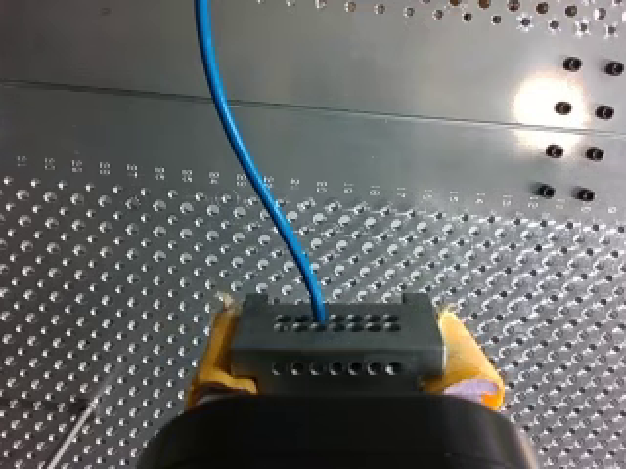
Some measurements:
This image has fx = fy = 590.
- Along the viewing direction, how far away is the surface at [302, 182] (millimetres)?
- Depth: 440 millimetres.
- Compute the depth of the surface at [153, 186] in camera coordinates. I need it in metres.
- Approximately 0.443 metres.
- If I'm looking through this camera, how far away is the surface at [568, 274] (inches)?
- The camera is 18.0 inches from the surface at [568, 274].
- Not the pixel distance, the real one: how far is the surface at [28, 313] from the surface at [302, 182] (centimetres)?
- Close to 24.3 centimetres.
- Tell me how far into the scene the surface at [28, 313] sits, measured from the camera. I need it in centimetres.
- 47.3 centimetres from the camera.
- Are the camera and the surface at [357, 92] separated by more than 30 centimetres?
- yes
